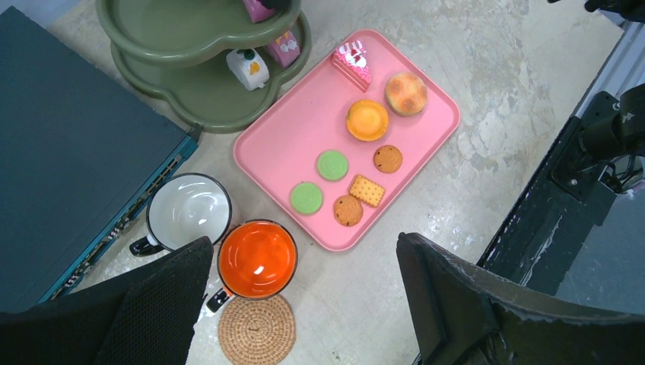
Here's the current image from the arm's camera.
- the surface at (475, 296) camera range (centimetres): 7.9
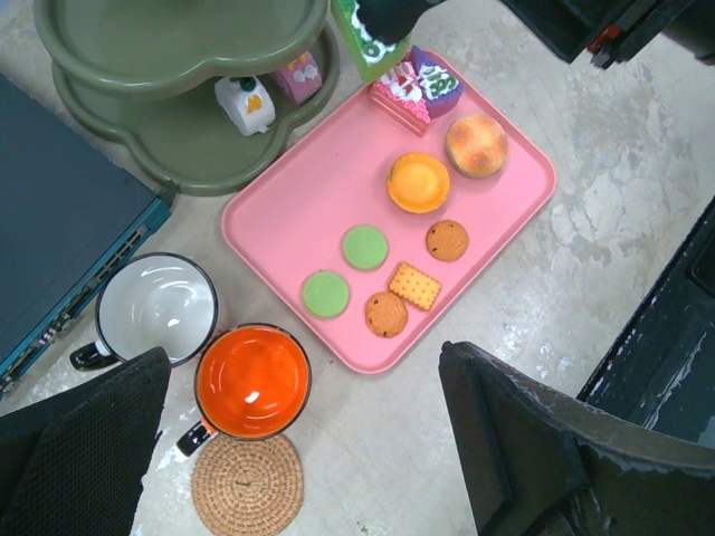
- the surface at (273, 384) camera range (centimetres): 39.2
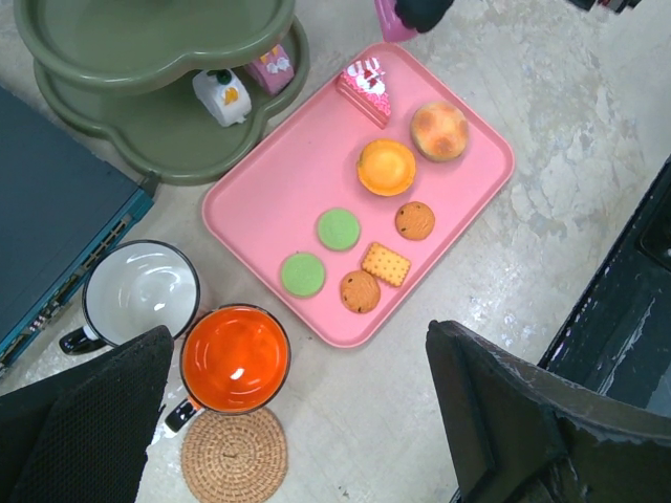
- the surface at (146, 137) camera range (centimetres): 46.5
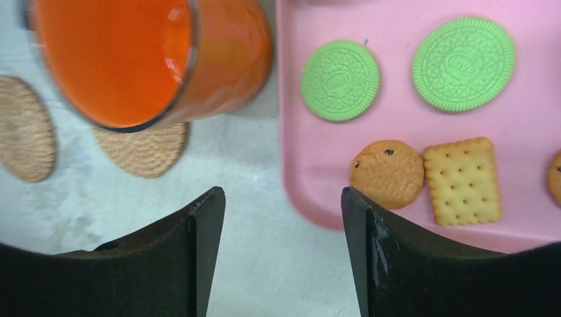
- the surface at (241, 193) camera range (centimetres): 21.4
